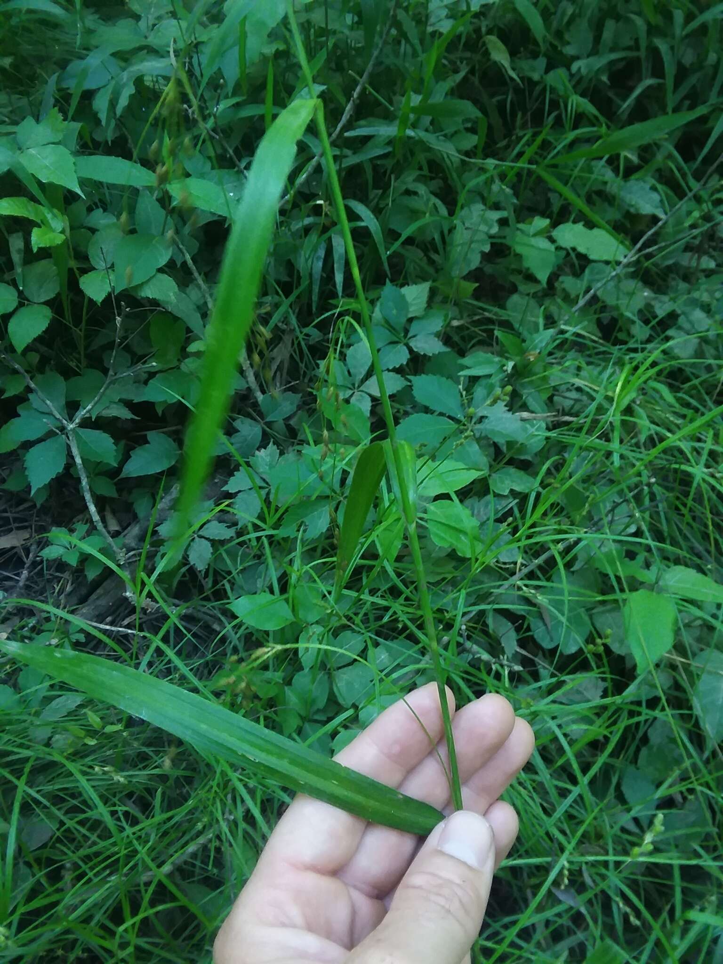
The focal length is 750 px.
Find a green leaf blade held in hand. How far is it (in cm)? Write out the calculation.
Pixel: (239, 293)
Edges: (181, 532), (289, 104)
Size in pixels = sqrt((289 - 181)^2 + (532 - 104)^2) = 441 px
Physical size ≈ 18.0 cm
Distance from the camera = focal length * physical size / size in pixels = 750 * 18.0 / 441 = 30.6 cm
